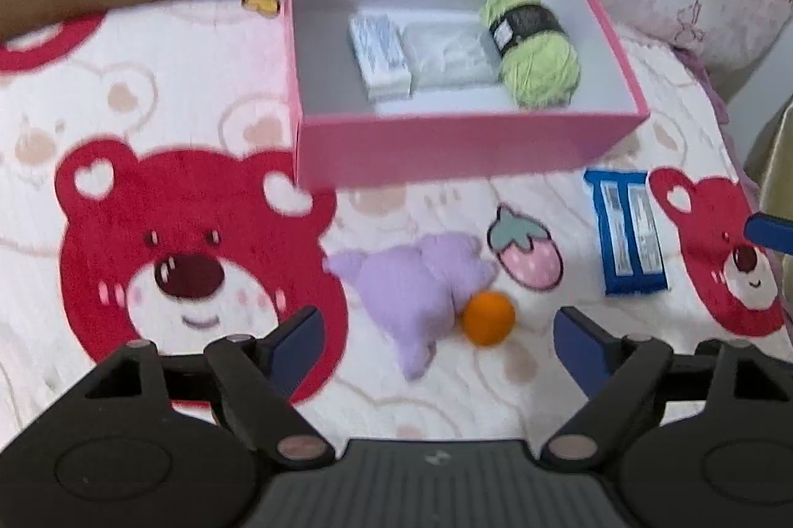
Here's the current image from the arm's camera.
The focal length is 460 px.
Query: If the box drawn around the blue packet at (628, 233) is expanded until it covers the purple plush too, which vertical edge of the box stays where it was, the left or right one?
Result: Right.
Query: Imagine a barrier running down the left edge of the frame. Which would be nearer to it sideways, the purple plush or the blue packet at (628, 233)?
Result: The purple plush.
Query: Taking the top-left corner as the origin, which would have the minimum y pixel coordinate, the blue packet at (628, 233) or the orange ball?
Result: The blue packet.
